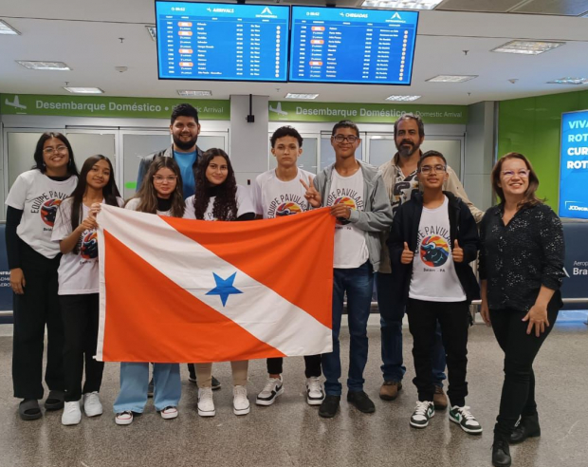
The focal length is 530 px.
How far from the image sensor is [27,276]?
3.08m

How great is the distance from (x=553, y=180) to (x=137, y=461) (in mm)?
10442

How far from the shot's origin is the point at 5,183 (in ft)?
34.9

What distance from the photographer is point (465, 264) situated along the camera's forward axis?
9.63ft

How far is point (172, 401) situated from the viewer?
3.16m

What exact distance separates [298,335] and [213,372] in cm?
112

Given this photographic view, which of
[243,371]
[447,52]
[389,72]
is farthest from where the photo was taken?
[447,52]

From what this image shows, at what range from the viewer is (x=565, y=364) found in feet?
13.8

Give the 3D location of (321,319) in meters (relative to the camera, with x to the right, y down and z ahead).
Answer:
(0.17, 0.51, 3.18)

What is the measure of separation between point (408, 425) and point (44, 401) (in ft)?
7.46

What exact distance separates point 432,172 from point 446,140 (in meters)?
9.52

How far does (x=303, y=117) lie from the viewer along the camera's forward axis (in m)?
11.2

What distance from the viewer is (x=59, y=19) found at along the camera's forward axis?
572 centimetres

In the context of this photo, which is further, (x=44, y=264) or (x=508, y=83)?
(x=508, y=83)

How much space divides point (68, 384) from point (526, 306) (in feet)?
8.31

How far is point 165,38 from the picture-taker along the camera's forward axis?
186 inches

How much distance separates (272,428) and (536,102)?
1017cm

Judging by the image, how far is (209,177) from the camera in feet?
10.2

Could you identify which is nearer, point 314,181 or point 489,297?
point 489,297

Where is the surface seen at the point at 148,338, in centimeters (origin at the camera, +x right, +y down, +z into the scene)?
(-83, 60, 300)

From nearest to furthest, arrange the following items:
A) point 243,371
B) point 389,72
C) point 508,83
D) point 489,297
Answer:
point 489,297, point 243,371, point 389,72, point 508,83

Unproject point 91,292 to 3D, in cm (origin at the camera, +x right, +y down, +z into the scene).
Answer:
(-117, 34, 303)

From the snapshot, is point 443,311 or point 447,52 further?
point 447,52
